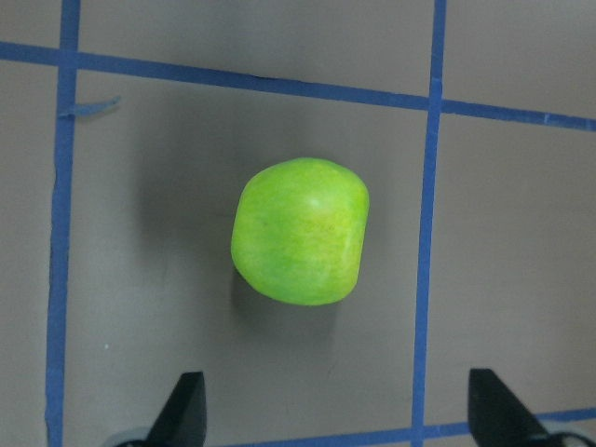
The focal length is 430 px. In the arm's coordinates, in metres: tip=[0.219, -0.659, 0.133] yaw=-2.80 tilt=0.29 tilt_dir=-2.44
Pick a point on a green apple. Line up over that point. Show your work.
Green apple: at (303, 209)
Spot straight below the gripper: (269, 311)
Gap right in the image ≈ 0.004 m
Gap up in the image ≈ 0.065 m
Image right, in the arm's axes = (cos(yaw), sin(yaw)) = (cos(-2.80), sin(-2.80)) = (-0.942, -0.335)
Image up, in the arm's axes = (-sin(yaw), cos(yaw)) = (0.335, -0.942)
Move = gap right * image right + gap up * image up = 0.004 * (-0.942, -0.335) + 0.065 * (0.335, -0.942) = (0.018, -0.063) m
Target = tip + move = (0.219, -0.659) + (0.018, -0.063) = (0.237, -0.722) m
Length of the move = sqrt(0.018^2 + (-0.063)^2) = 0.066 m
Lined up to begin with (within 0.02 m)? 0.066 >= 0.02, so no
